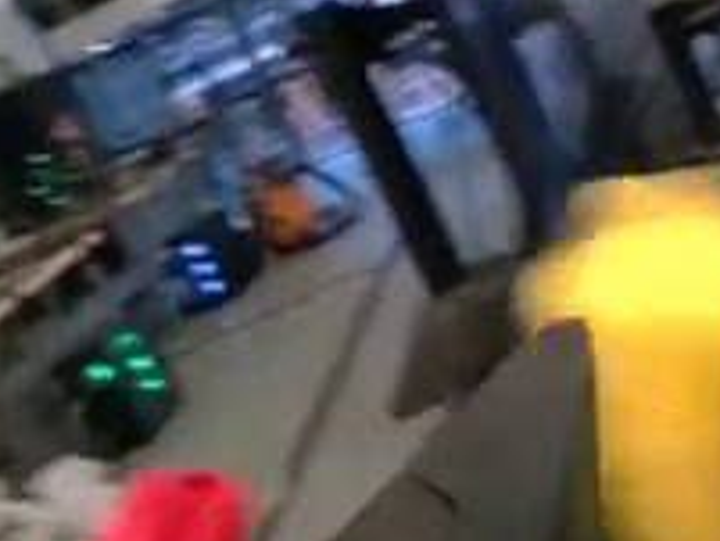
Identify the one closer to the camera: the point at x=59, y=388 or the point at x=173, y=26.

point at x=59, y=388

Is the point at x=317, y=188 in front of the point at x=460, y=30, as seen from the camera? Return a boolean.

False

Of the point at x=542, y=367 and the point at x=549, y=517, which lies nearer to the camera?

point at x=549, y=517

